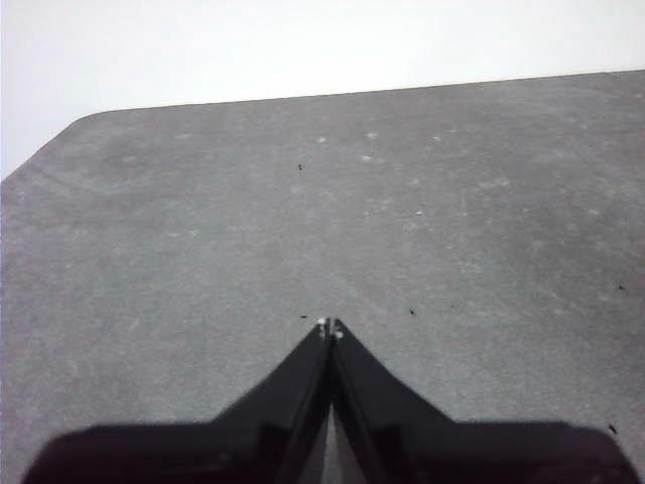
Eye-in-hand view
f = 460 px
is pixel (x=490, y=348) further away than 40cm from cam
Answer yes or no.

no

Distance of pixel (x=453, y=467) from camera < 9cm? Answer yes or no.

yes

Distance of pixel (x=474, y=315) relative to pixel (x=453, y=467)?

about 26.4cm

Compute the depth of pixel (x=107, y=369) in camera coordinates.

about 28.0cm

